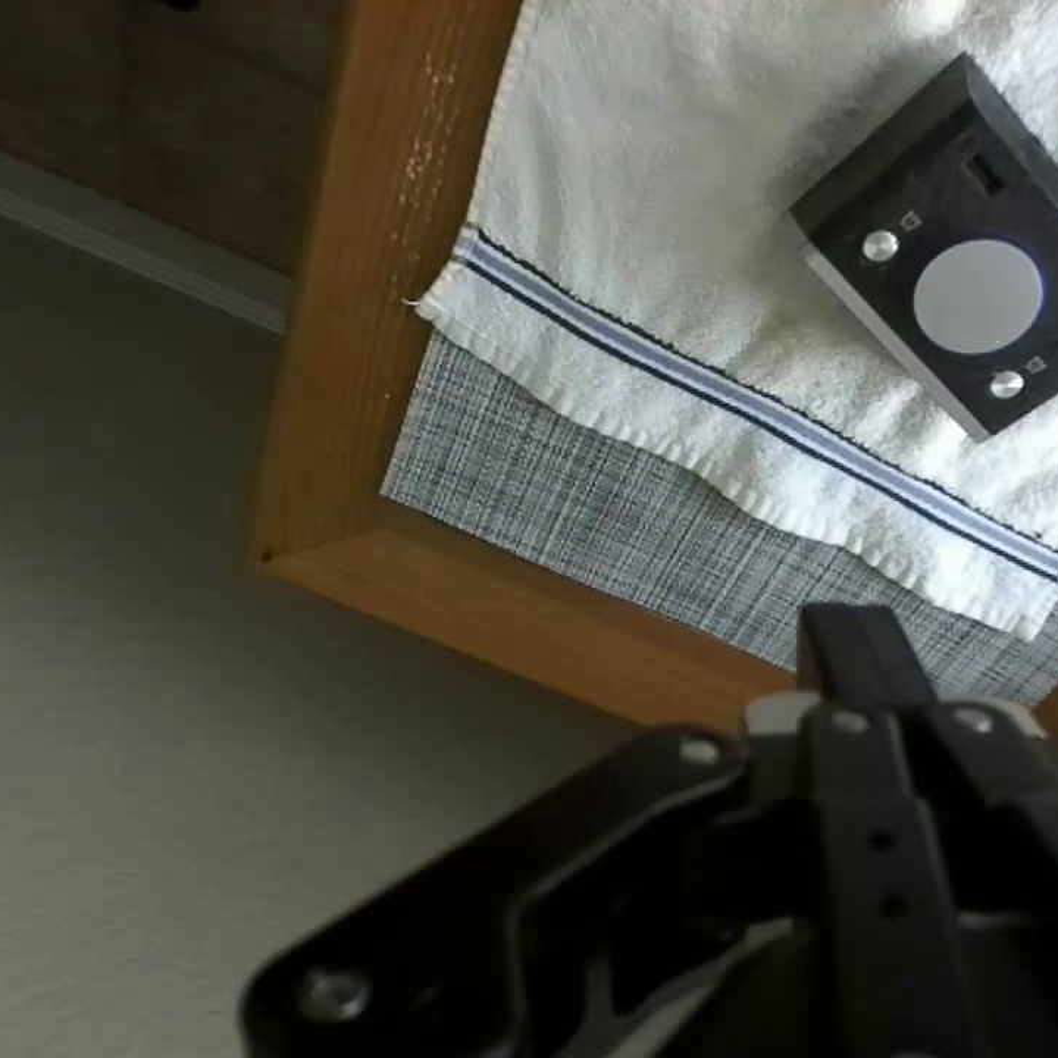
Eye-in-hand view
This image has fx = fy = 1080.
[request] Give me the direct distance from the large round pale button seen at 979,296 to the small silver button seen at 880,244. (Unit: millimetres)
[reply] Roughly 35 millimetres
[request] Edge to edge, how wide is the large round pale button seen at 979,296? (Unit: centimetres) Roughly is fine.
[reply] Roughly 4 centimetres
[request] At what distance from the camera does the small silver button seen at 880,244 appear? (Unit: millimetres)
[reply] Roughly 338 millimetres
